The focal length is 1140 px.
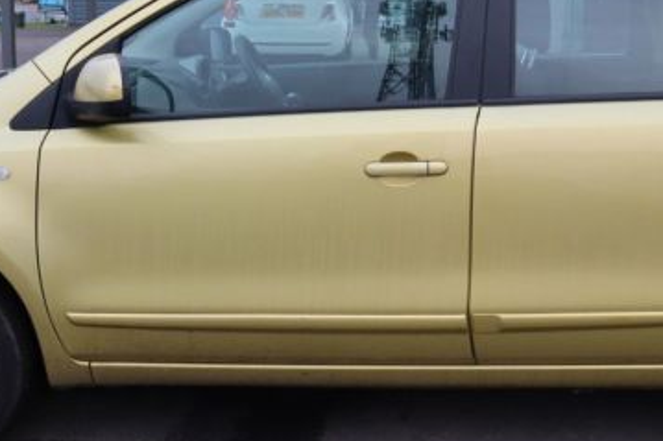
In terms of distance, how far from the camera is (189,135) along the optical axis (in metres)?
3.64

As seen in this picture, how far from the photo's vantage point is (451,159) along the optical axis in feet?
11.7

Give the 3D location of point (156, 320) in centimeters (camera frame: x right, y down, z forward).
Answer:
(-57, 32, 371)

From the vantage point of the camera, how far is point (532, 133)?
141 inches

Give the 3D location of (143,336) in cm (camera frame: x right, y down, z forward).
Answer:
(-61, 38, 374)

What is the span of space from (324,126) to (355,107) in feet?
0.42

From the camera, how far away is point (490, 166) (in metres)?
3.56

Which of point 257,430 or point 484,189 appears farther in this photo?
point 257,430

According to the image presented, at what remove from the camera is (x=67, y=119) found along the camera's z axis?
369 cm

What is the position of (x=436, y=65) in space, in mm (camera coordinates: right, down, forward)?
(341, -502, 3696)

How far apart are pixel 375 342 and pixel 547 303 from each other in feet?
1.85

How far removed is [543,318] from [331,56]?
1110mm

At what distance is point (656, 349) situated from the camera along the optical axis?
3.72 meters

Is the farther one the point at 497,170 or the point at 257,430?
the point at 257,430

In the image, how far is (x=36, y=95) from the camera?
3727mm

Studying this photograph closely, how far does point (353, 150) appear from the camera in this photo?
3.58m

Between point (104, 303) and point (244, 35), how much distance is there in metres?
1.00

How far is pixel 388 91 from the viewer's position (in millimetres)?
3695

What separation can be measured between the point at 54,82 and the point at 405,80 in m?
1.14

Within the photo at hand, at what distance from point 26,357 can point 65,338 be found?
0.18 meters

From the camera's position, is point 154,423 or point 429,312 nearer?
point 429,312
